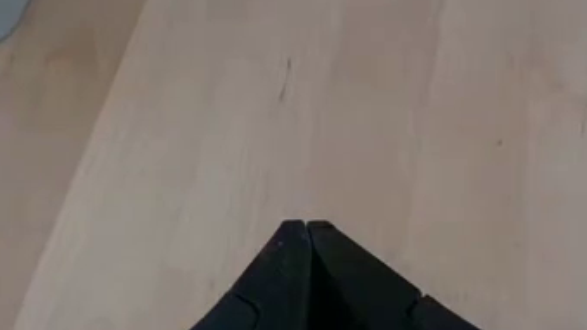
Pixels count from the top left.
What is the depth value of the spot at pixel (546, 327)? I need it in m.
Around 0.239 m.

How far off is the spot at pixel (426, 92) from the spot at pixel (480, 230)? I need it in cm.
About 6.7 cm, straight-line.

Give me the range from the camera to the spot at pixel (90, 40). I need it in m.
The spot at pixel (90, 40) sits about 0.247 m away.

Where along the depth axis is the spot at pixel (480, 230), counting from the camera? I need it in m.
Roughly 0.248 m.

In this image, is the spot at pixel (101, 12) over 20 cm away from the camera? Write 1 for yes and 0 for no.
1

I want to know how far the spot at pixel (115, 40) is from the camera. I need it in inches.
Approximately 9.8 in.

